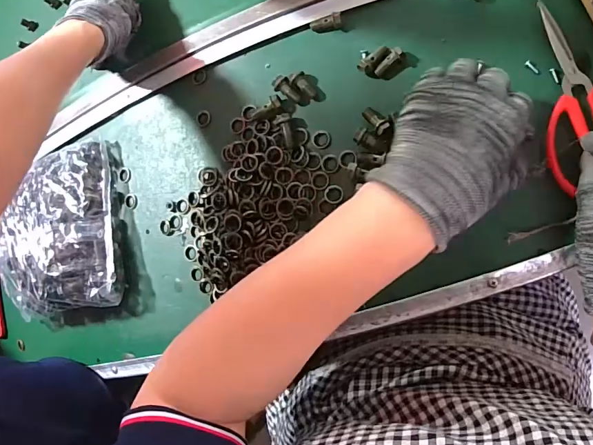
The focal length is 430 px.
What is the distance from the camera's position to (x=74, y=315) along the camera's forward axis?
424mm

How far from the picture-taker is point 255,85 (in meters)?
0.366

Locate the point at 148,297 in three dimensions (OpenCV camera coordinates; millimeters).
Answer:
(-147, 73, 395)

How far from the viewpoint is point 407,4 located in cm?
32.5

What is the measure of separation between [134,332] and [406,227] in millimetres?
302

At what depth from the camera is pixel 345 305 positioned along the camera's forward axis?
0.836ft

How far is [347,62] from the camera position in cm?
34.3

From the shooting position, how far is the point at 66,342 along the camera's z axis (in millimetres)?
436

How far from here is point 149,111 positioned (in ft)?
1.330

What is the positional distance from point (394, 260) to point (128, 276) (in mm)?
280

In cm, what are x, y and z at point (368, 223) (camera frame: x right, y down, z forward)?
(4.1, 0.1, 24.2)

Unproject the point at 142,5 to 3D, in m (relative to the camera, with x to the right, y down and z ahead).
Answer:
(-0.188, -0.238, 0.420)

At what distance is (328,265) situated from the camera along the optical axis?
24.8 centimetres

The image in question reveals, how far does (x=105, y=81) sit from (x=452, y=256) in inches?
15.73

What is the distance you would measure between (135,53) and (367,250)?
33.7 centimetres

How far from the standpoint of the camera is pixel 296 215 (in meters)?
0.343

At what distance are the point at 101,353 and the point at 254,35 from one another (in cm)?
36.0
